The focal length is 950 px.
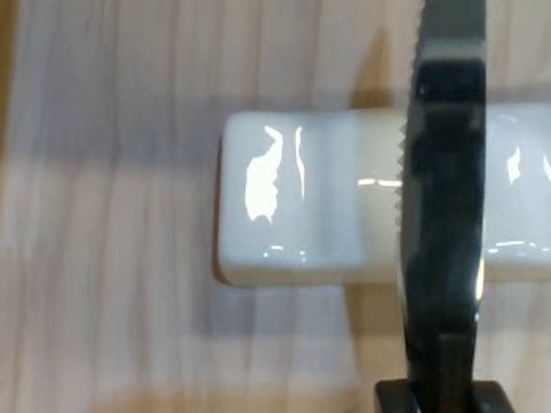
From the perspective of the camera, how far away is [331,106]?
260 millimetres

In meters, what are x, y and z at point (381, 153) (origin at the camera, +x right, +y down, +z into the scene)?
(0.026, -0.013, 0.237)

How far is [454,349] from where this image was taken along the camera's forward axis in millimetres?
166

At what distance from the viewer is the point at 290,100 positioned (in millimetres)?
261

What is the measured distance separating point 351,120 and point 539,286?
64mm

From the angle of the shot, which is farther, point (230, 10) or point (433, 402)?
point (230, 10)

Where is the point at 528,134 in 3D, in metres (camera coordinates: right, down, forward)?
(0.062, -0.017, 0.235)

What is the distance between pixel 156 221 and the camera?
0.258 metres

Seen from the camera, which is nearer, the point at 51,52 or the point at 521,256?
the point at 521,256

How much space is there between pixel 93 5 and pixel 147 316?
89 millimetres

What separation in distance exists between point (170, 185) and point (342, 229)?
0.053m

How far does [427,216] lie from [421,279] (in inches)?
0.45

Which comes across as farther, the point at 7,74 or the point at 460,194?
the point at 7,74

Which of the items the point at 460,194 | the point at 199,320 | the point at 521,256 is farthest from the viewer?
the point at 199,320

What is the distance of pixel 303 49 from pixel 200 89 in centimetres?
3.0

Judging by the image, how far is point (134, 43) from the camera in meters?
0.269

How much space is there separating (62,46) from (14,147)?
0.031 metres

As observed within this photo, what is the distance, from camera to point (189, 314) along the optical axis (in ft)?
0.827

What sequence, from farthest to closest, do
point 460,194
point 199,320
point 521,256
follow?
point 199,320 → point 521,256 → point 460,194

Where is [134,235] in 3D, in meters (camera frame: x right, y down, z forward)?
(-0.038, 0.008, 0.258)

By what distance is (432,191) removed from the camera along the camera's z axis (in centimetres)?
15.8

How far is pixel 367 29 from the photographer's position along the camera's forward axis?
26.3cm

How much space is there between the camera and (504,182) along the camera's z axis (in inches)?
9.15
